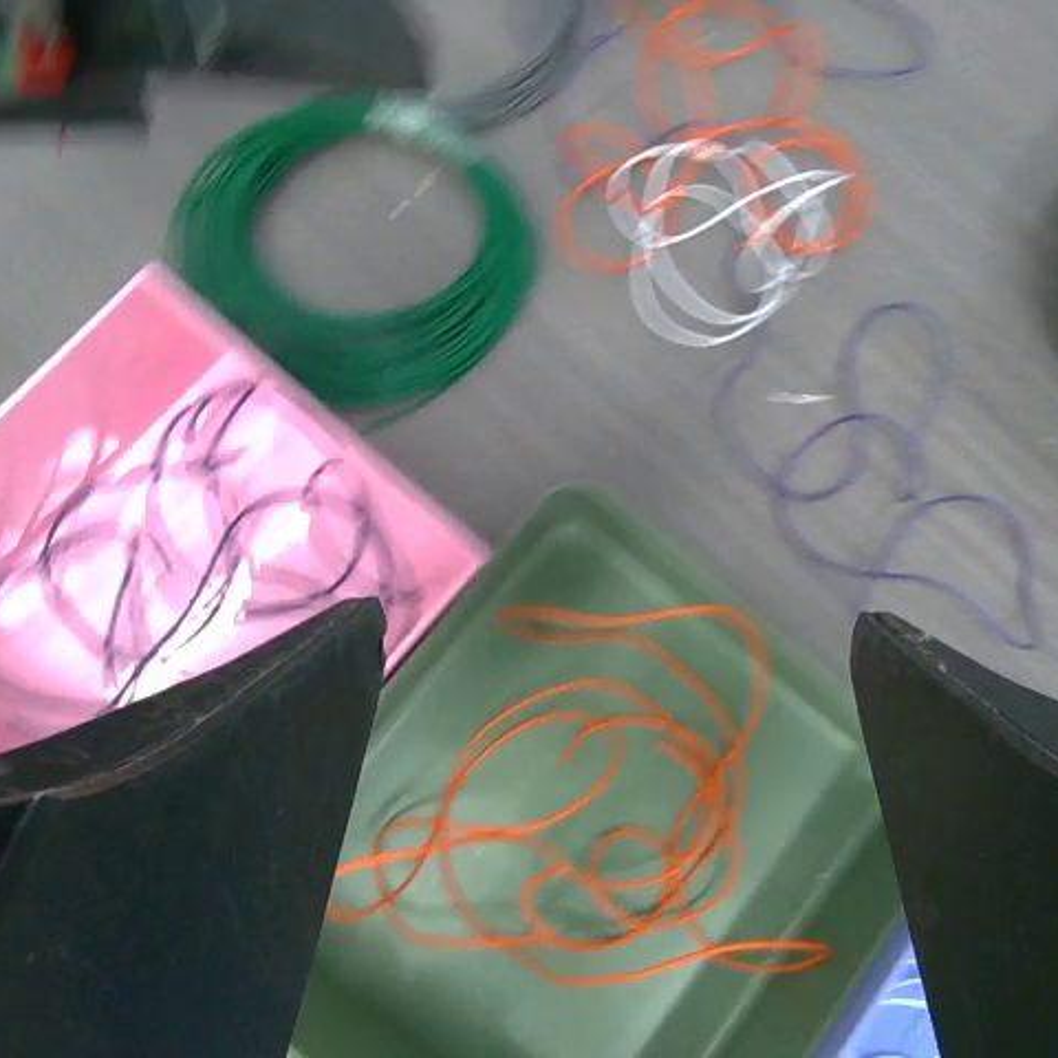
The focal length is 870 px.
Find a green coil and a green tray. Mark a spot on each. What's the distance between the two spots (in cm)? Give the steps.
Green coil: at (397, 358), depth ≈ 35.1 cm
Green tray: at (389, 997), depth ≈ 31.6 cm
Offset across the image ≈ 24.2 cm
Depth offset = 35.1 - 31.6 = 3.5 cm
Distance = sqrt(offset across the image^2 + depth offset^2) = sqrt(24.2^2 + 3.5^2) = 24.5 cm
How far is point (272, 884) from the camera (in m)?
0.10
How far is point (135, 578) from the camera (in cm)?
32.9
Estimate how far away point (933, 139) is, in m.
0.40
